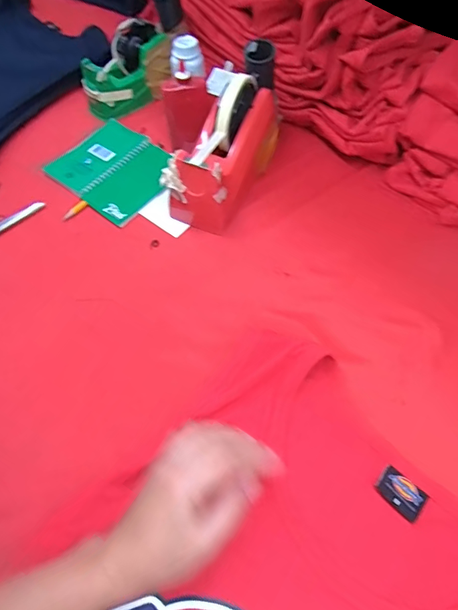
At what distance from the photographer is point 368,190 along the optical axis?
559 millimetres

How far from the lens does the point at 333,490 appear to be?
371 mm

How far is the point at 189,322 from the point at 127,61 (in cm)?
43.8

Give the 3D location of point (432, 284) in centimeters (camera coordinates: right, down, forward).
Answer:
(23.3, -2.3, 48.8)

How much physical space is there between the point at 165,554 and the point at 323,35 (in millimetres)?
545

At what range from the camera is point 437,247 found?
514 millimetres

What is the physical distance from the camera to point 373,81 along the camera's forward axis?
51.1cm

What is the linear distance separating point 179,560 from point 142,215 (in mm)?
393

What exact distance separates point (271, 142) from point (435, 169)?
0.684ft

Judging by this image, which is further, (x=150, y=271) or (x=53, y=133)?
(x=53, y=133)

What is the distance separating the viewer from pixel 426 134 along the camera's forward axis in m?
0.504

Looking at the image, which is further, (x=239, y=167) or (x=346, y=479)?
(x=239, y=167)

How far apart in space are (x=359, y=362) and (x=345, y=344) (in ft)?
0.077

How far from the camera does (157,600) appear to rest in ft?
1.102

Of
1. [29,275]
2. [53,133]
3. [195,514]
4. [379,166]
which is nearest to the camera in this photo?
[195,514]

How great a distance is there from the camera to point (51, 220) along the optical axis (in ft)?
1.781

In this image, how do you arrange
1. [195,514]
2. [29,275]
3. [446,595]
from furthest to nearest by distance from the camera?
1. [29,275]
2. [446,595]
3. [195,514]

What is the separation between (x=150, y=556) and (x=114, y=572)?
0.025 metres

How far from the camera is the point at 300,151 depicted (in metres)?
0.597

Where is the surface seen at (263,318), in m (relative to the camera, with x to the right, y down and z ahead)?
(0.037, 0.015, 0.454)

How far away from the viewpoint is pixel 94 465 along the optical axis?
1.239 feet

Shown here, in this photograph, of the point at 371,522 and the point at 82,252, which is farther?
the point at 82,252

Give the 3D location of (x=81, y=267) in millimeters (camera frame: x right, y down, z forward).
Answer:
(-174, -45, 502)
